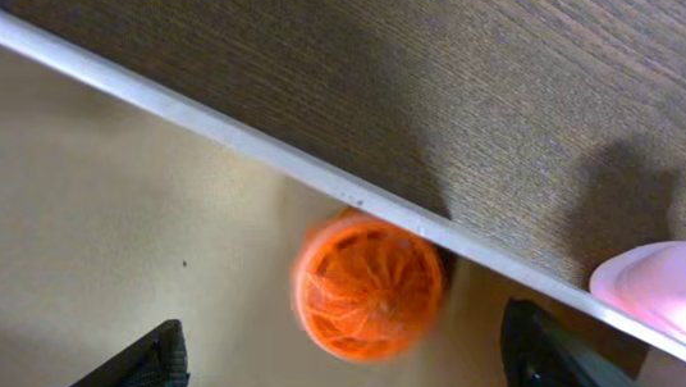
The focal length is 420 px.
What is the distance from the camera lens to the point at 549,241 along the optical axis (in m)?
0.18

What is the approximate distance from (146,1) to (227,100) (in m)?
0.04

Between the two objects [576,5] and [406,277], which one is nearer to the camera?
[406,277]

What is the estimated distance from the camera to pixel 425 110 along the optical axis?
0.539ft

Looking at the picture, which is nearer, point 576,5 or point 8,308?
point 8,308

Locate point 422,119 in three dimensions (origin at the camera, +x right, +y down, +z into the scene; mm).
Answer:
(31, -29, 165)

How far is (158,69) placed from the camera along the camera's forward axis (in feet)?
0.47

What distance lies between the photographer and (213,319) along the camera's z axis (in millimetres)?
160

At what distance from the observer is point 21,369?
148 millimetres

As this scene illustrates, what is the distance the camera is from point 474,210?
17.6 centimetres

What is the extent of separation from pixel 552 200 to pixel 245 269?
5.21 inches

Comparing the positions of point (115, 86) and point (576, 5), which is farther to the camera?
point (576, 5)

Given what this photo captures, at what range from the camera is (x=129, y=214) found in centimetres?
14.7

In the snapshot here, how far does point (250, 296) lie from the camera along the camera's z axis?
16.1cm

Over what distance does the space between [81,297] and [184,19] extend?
0.11 m

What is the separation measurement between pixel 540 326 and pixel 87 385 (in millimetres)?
80

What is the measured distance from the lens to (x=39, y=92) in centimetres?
13.5

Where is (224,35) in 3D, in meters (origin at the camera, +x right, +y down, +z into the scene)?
(-0.042, -0.056, 0.145)

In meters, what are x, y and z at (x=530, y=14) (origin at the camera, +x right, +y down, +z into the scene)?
(0.074, -0.071, 0.167)

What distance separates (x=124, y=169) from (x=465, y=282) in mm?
142

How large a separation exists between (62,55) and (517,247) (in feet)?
0.62
